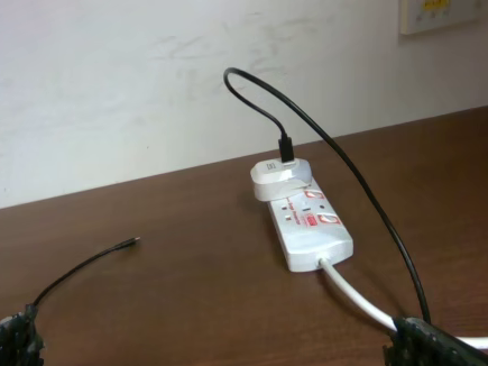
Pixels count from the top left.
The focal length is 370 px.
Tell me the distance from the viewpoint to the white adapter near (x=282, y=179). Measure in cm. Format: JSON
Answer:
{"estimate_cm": 41.7}
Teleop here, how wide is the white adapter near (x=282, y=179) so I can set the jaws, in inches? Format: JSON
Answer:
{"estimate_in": 1.8}
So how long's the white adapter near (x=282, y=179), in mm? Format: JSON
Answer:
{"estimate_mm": 69}
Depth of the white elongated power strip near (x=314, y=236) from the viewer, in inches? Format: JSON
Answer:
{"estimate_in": 13.9}
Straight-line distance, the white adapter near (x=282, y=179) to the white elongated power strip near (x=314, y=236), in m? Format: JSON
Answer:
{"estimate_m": 0.089}
